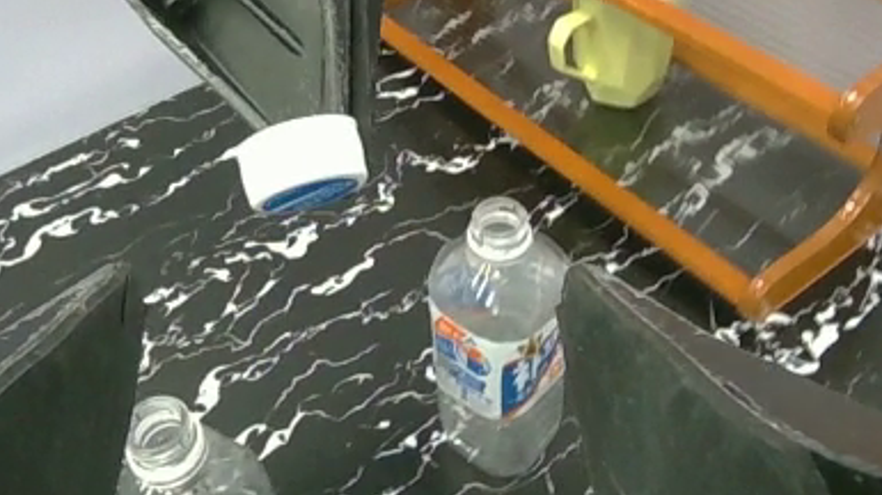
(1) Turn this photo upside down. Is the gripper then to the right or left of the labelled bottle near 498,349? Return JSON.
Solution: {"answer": "right"}
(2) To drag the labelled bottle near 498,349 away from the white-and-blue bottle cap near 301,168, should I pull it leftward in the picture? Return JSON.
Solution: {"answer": "no"}
